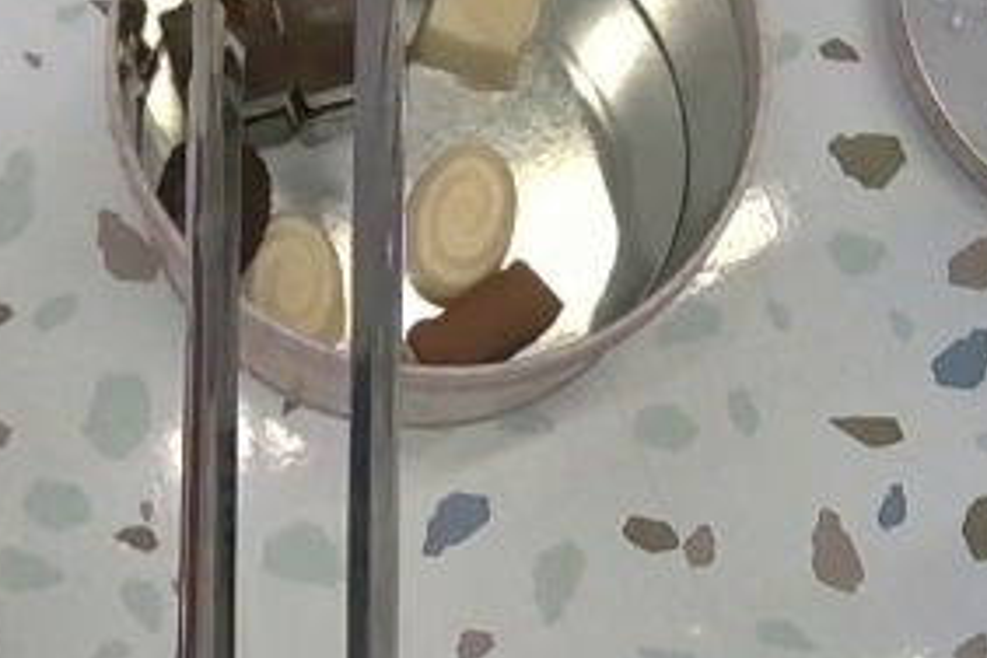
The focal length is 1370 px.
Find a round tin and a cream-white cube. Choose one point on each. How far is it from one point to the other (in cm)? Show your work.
Round tin: pixel (628, 117), depth ≈ 33.5 cm
Cream-white cube: pixel (488, 1), depth ≈ 31.6 cm
Gap across the image ≈ 4.2 cm
Depth gap = 33.5 - 31.6 = 1.9 cm
Straight-line distance = √(gap across the image² + depth gap²) = √(4.2² + 1.9²) = 4.6 cm
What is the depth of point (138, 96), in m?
0.281
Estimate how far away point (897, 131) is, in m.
0.344
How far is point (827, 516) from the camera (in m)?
0.335
